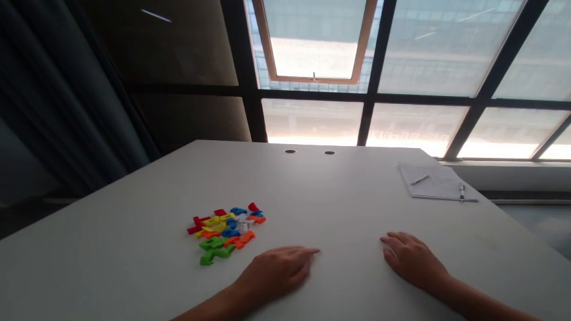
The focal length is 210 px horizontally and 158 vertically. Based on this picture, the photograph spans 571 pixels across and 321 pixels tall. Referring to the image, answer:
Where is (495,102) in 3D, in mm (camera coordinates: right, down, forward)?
(1540, -591, 1358)

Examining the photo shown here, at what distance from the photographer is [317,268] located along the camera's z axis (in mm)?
356

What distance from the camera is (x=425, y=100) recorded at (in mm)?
1449

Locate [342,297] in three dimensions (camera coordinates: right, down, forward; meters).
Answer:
(0.090, 0.300, 0.284)

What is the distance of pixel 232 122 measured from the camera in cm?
168.3

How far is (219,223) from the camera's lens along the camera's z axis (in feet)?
1.688

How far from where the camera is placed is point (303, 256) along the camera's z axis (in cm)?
34.1

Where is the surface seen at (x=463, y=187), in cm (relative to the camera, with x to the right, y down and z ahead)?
(62.2, 11.8, 60.5)

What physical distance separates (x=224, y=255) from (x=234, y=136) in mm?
1431

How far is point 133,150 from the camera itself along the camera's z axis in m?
1.818

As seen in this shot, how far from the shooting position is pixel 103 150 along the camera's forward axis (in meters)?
1.710

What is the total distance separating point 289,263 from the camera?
0.325 meters

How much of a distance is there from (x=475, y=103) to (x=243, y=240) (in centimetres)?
196.1

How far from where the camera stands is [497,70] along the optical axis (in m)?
1.255
